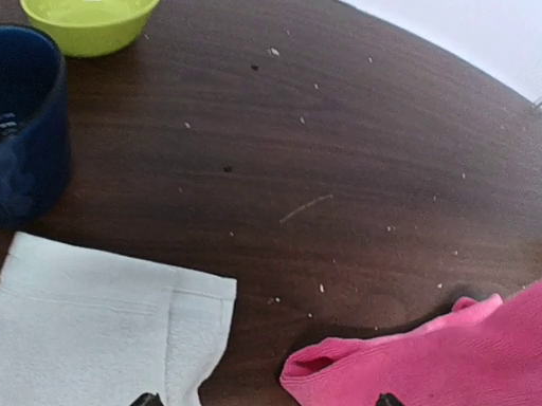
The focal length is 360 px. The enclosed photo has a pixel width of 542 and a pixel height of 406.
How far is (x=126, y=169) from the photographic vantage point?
223mm

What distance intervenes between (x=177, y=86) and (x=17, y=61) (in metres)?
0.136

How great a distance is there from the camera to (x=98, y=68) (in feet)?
0.829

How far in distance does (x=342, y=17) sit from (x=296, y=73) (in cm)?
18.0

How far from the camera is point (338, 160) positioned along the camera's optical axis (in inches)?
11.80

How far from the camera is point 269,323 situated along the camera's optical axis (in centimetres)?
21.2

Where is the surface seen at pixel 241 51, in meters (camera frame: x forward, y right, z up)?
(0.322, -0.027, 0.147)

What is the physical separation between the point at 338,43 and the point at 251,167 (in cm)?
23.5

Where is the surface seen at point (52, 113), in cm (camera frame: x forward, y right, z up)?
(13.6, -9.7, 4.2)

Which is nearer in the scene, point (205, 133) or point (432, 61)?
point (205, 133)

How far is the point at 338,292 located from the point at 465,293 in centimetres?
14.4

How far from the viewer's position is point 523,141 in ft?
1.715

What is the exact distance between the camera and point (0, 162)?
4.86 inches

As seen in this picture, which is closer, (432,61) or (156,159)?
(156,159)

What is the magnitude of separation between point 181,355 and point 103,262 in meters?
0.067

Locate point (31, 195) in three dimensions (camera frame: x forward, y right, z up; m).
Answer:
(0.161, -0.128, 0.006)

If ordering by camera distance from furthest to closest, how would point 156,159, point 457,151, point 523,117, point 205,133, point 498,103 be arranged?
point 523,117 → point 498,103 → point 457,151 → point 205,133 → point 156,159

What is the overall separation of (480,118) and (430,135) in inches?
6.65

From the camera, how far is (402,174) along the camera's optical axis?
0.327m

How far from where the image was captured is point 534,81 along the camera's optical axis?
25.76 inches

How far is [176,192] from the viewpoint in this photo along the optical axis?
0.751 feet

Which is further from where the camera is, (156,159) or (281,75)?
(281,75)

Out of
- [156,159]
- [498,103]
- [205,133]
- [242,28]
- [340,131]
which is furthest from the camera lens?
[498,103]
